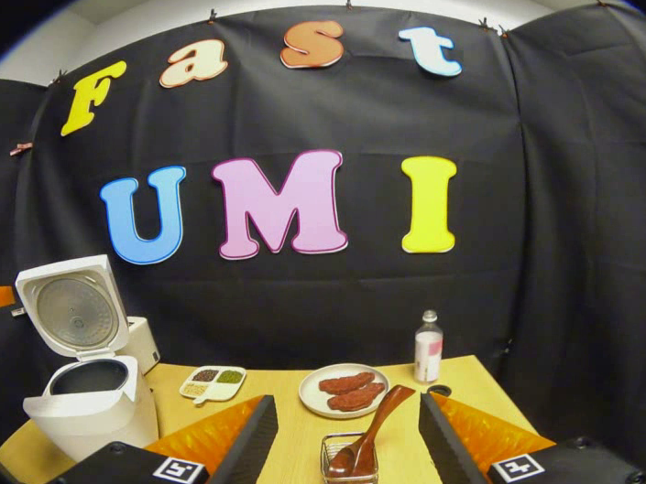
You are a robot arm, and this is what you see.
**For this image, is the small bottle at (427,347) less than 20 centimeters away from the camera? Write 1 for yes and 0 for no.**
0

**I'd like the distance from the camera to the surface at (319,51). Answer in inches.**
Maybe 30.1 inches.

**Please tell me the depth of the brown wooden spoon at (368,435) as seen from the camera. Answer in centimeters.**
Approximately 30.7 centimeters.

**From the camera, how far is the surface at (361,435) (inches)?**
Depth: 13.1 inches.

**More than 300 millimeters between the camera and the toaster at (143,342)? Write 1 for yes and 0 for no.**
1

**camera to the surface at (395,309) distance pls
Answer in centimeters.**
Looks like 79.6 centimeters.

